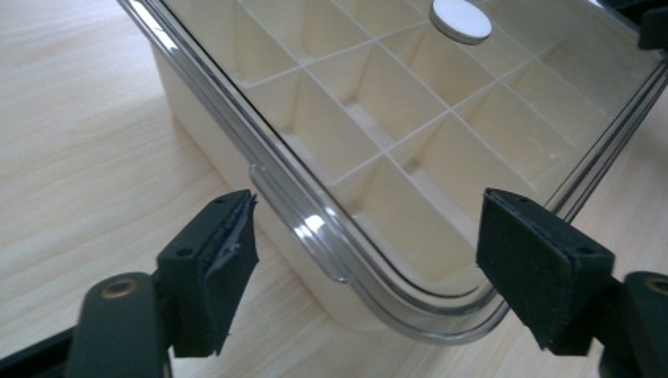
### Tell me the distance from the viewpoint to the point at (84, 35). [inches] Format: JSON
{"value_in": 8.3}

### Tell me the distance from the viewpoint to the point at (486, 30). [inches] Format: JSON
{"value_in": 7.1}

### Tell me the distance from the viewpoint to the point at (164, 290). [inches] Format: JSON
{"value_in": 2.6}

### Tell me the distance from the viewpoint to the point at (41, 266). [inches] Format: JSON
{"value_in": 5.7}

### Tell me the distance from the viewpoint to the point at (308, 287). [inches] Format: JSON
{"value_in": 6.6}

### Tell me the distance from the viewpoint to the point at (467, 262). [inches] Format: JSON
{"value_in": 6.0}

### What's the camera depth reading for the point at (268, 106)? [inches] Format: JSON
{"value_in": 7.1}

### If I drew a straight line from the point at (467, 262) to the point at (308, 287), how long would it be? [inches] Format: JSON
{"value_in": 3.0}

